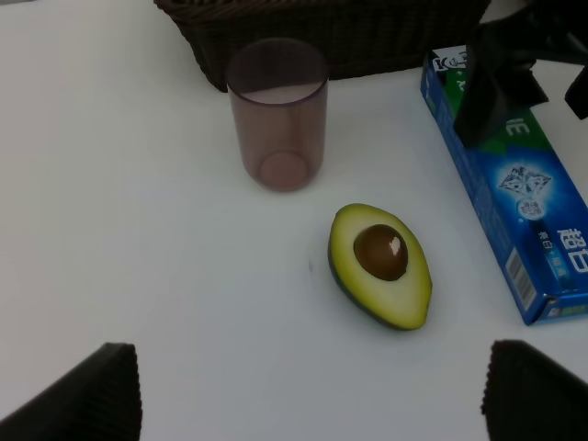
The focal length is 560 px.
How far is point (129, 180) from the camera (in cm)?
45.2
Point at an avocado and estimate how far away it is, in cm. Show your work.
Location: (381, 266)
Edge pixels: (334, 218), (426, 310)
Size in the image = sqrt((426 - 334)**2 + (310 - 218)**2) = 130 px
Physical size ~ 8.6 cm
Depth = focal length * physical size / size in the image = 560 * 8.6 / 130 = 37.0 cm
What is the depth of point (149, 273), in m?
0.403
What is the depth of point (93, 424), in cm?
9.1
